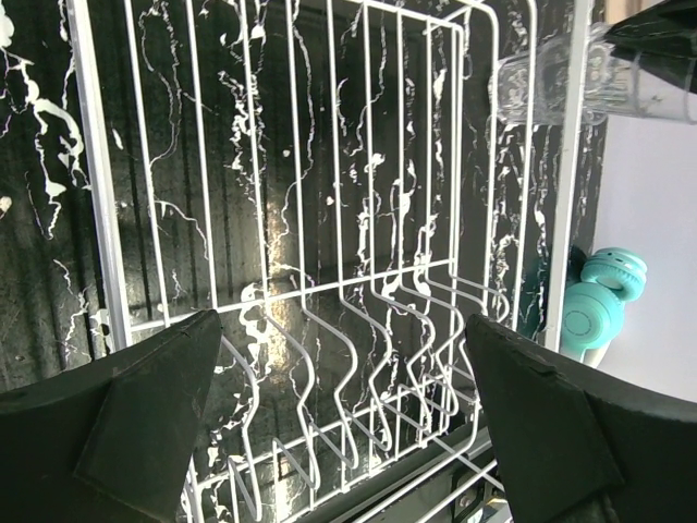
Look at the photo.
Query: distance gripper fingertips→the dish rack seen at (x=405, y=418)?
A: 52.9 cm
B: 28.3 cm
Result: B
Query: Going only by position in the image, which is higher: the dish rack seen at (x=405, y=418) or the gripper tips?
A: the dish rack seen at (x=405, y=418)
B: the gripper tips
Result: B
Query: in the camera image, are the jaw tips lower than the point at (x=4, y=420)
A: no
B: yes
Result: A
